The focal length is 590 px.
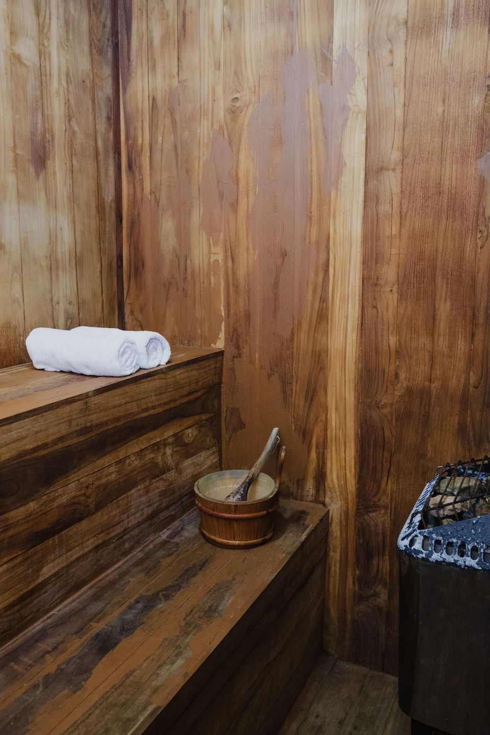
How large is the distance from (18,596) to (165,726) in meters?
0.48

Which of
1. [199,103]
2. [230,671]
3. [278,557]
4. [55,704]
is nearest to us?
[55,704]

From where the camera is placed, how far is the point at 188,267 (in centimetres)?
219

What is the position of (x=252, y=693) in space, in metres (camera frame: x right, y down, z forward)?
(0.02, 0.89, 1.61)

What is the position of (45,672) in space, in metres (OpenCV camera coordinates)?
(-0.44, 0.67, 1.30)

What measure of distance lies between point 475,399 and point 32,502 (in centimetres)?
130

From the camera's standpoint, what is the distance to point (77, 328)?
1931 millimetres

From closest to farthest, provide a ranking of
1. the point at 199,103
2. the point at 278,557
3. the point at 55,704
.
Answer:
the point at 55,704, the point at 278,557, the point at 199,103

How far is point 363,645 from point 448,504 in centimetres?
92

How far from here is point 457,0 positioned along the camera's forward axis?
168cm

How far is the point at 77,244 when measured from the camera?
2.11m

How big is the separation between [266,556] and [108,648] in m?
0.56

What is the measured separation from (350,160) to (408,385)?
2.44 ft

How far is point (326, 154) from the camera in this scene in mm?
1915

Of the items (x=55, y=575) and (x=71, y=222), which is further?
(x=71, y=222)

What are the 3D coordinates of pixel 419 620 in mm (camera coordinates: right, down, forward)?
(408, 591, 1380)

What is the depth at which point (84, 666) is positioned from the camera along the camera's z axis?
4.31 feet

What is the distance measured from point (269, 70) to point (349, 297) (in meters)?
0.80

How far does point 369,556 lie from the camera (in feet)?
6.77

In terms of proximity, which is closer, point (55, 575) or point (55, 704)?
point (55, 704)

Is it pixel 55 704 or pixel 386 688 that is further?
pixel 386 688

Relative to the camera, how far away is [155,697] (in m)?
1.22

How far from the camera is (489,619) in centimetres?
132
